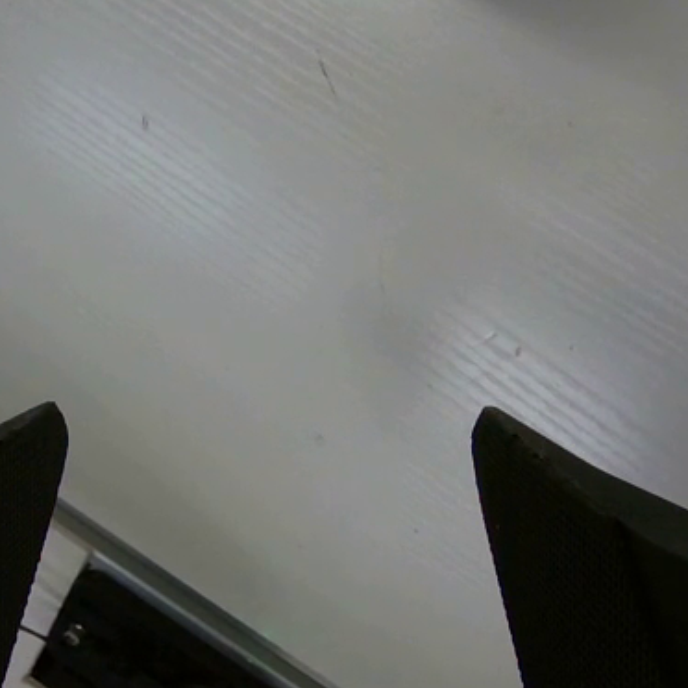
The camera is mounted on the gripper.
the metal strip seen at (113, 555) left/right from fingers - 0.087 metres to the left
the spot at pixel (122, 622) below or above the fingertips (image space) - below
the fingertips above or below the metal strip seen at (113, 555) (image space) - above
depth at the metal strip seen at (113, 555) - 0.369 metres
